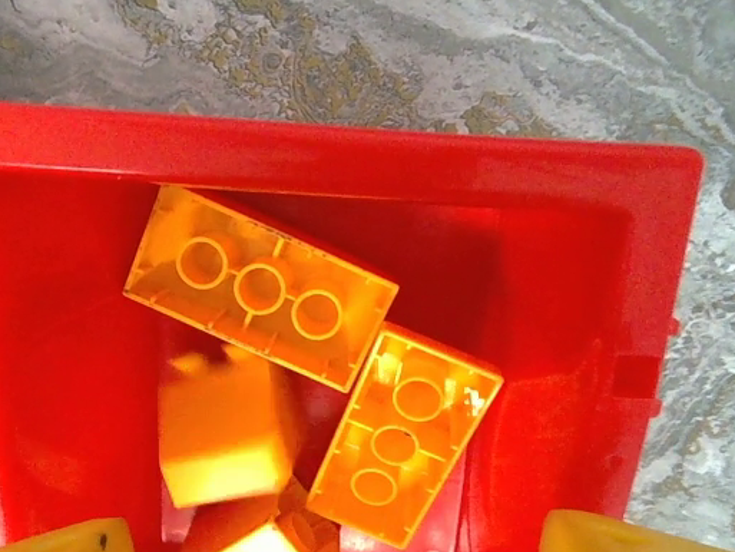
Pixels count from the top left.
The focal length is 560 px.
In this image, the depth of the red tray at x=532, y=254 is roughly 13 cm.
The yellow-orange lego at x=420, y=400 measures 3 cm across.
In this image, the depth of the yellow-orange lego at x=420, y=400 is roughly 14 cm.
